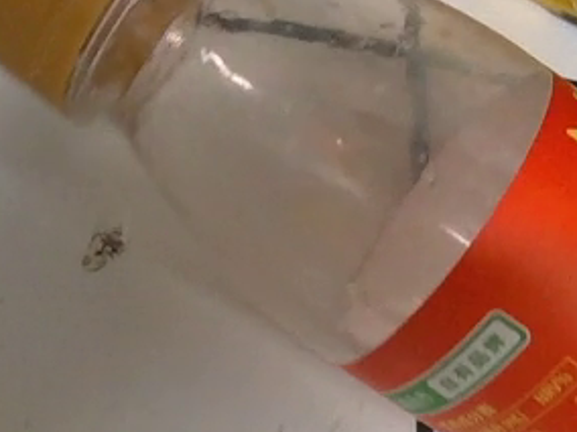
Query: At what distance from the camera does pixel x=447, y=284 appear in cm?
Result: around 10.4 centimetres
Query: At what distance from the camera does pixel x=61, y=305 appear in cm?
Result: around 13.5 centimetres
Query: At what distance from the camera does pixel x=549, y=179 appear in cm?
Result: around 10.3 centimetres
Query: At what distance from the camera does pixel x=515, y=104 appear in cm?
Result: around 10.6 centimetres
Query: At what distance from the camera does pixel x=519, y=201 appear in cm?
Result: around 10.2 centimetres
Query: At what distance from the camera does pixel x=295, y=341 appear in cm?
Result: around 14.8 centimetres
